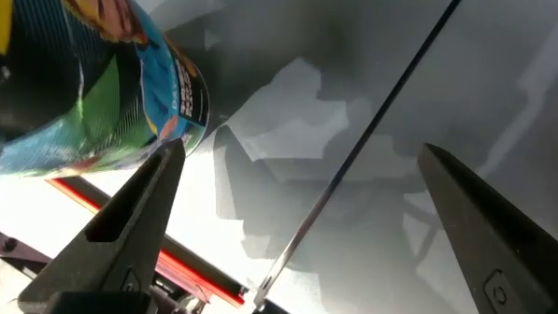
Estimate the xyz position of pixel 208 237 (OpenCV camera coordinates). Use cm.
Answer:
(-4.1, 4.7, 17.8)

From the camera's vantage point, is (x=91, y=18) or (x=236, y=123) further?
(x=236, y=123)

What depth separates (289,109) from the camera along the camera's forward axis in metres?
0.185

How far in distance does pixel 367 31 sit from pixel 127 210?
0.168 metres

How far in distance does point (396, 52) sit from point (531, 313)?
15.8cm

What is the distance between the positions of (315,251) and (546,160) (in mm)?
153

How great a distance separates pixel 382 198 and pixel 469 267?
0.305ft

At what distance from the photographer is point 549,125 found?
7.40 inches

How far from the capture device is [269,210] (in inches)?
7.10

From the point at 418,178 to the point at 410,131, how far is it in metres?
0.029

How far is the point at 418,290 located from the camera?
178mm

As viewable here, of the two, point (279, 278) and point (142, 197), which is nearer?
point (142, 197)

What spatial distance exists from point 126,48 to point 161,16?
12.7 centimetres

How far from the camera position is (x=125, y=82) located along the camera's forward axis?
78mm

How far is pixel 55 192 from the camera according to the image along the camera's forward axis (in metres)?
0.181

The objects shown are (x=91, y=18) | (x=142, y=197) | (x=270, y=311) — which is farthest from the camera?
(x=270, y=311)

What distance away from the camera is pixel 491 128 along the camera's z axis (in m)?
0.187

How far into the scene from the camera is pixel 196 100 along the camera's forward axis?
5.53 inches

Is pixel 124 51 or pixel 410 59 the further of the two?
pixel 410 59

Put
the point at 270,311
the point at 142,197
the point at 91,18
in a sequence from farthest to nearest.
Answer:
1. the point at 270,311
2. the point at 142,197
3. the point at 91,18

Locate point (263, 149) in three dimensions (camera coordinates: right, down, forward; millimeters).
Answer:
(-9, -4, 183)

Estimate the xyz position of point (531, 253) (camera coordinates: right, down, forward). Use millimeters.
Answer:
(59, 23, 71)

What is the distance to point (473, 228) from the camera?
8.7 cm
